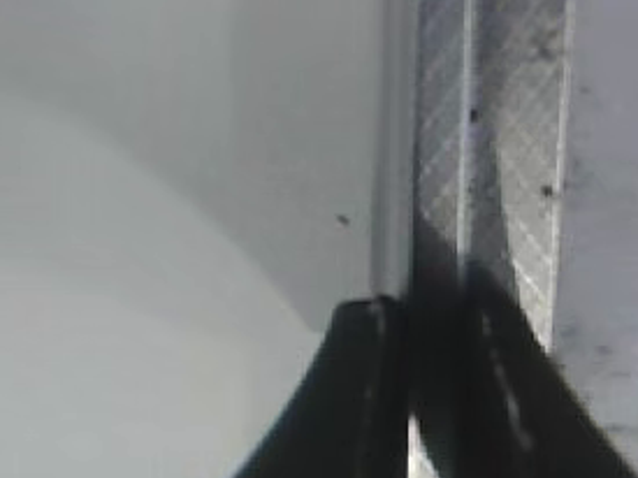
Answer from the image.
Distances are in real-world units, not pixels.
The spot at pixel (56, 270) to the spot at pixel (267, 298), how far? A rough figure will do. ~2 centimeters.
Give me the direct distance from the spot at pixel (615, 207) to the spot at pixel (585, 430). A rough figure will do. ~4 centimeters.
Estimate how far from the lens the spot at pixel (247, 89) is. A rough figure will do. ~11 centimeters.
What's the z-distance of the spot at pixel (585, 430) from the camera? A rough figure will do. ~9 centimeters.
Where along the depth axis is the spot at pixel (56, 270), counting from the camera? A rough figure will do. ~12 centimeters.
